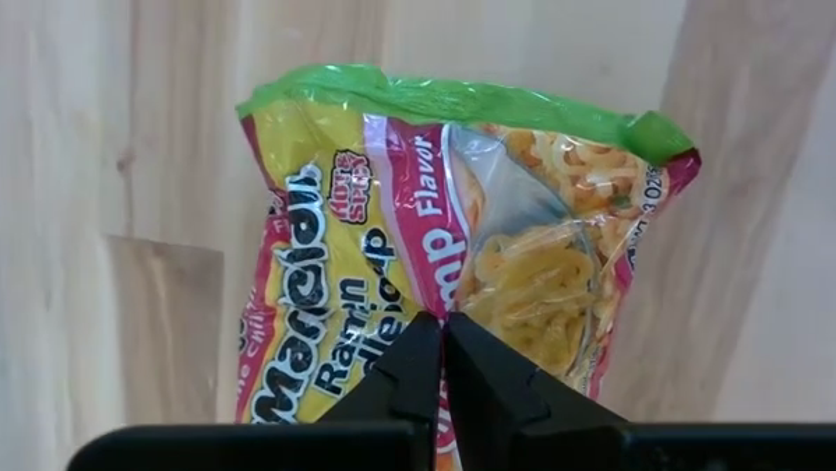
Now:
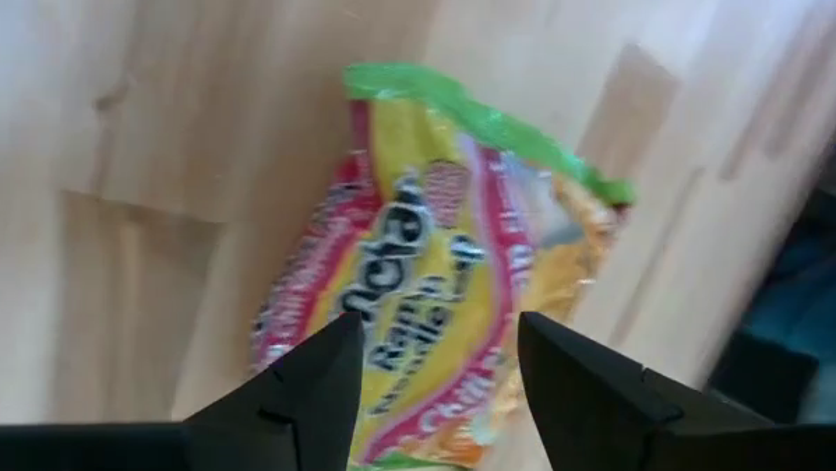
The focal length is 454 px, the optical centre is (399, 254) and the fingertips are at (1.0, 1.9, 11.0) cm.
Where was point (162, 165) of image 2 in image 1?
[168, 207]
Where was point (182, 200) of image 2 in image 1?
[188, 235]
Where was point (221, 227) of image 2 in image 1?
[223, 254]
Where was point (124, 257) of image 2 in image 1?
[156, 287]
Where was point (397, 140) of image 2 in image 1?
[278, 143]
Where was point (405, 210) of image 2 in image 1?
[297, 211]
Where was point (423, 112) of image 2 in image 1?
[303, 107]
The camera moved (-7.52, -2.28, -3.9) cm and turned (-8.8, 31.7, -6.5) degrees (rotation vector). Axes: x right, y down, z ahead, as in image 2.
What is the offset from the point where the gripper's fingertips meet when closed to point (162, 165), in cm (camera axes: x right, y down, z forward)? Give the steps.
In image 1: (168, 207)
Lens distortion: small
Without the rotation = (168, 207) rotated by (8.8, -31.7, 6.5) degrees = (-356, 1)
Shift in x = -356 - 162 = -518 px
Pixels from centre = -356 - 399 = -755 px
Depth = (focal length × move right - pixels from centre × move ahead) / shift = (454 × (-7.52) - (-755) × (-3.9)) / (-518) = (-3414.08 - 2944.5) / (-518) = -6358.58 / (-518) = 12.3 cm
Right of the camera = (x - centre x) × depth / focal length = (162 - 399) × 12.3 / 454 = -6.4 cm
Down from the camera = (y - centre y) × depth / focal length = (165 - 254) × 12.3 / 454 = -2.4 cm
From the fingertips = (right, down, depth) - fingertips = (-6.4, -2.4, 12.3) - (1.0, 1.9, 11.0) = (-7.4, -4.3, 1.3) cm
Between the fingers? no
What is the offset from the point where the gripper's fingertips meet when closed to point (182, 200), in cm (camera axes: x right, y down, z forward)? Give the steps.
In image 1: (188, 235)
Lens distortion: small
Without the rotation = (188, 235) rotated by (8.8, -31.7, 6.5) degrees = (-296, 63)
Shift in x = -296 - 182 = -478 px
Pixels from centre = -296 - 399 = -695 px
Depth = (focal length × move right - pixels from centre × move ahead) / shift = (454 × (-7.52) - (-695) × (-3.9)) / (-478) = (-3414.08 - 2710.5) / (-478) = -6124.58 / (-478) = 12.8 cm
Right of the camera = (x - centre x) × depth / focal length = (182 - 399) × 12.8 / 454 = -6.1 cm
Down from the camera = (y - centre y) × depth / focal length = (200 - 254) × 12.8 / 454 = -1.5 cm
From the fingertips = (right, down, depth) - fingertips = (-6.1, -1.5, 12.8) - (1.0, 1.9, 11.0) = (-7.1, -3.4, 1.8) cm
Between the fingers? no
